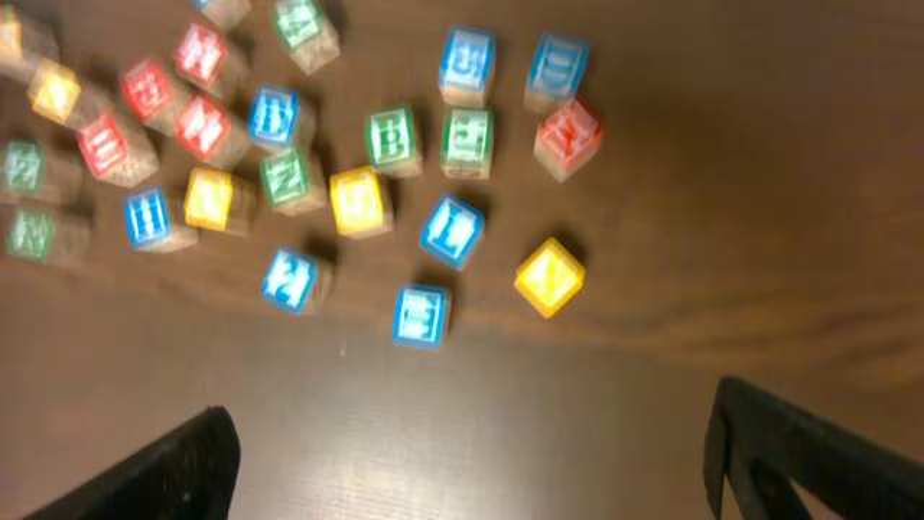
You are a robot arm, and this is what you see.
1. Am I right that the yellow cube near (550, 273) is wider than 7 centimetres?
Nope
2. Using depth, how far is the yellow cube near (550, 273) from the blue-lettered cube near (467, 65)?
The estimated distance from the blue-lettered cube near (467, 65) to the yellow cube near (550, 273) is 14.1 centimetres.
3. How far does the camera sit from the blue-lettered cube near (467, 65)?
The distance between the lens and the blue-lettered cube near (467, 65) is 29.6 centimetres.
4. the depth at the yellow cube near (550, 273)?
The depth at the yellow cube near (550, 273) is 28.0 centimetres.
